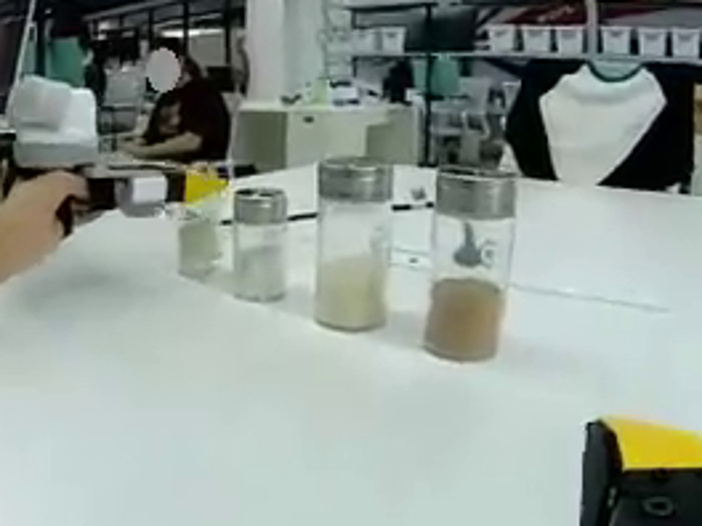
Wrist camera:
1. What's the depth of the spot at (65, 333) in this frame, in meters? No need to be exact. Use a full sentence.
Along the camera's viewing axis, the spot at (65, 333) is 0.38m out.
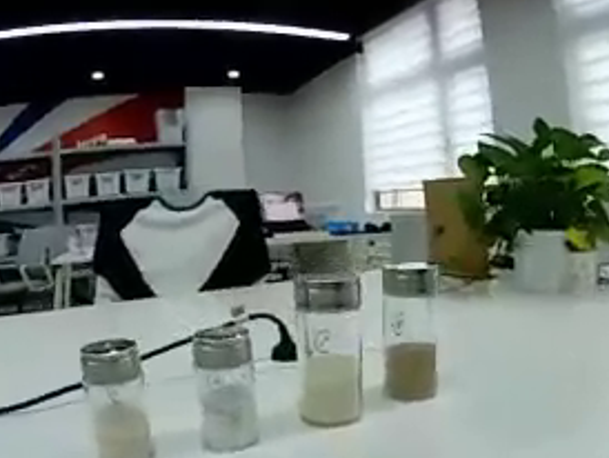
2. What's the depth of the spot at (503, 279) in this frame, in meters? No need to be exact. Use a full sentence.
Along the camera's viewing axis, the spot at (503, 279) is 1.08m out.
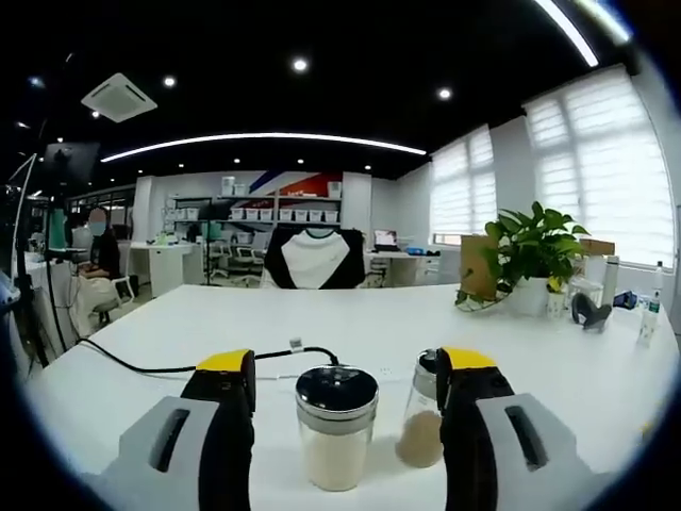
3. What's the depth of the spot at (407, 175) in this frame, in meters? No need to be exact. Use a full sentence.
Along the camera's viewing axis, the spot at (407, 175) is 4.84m out.
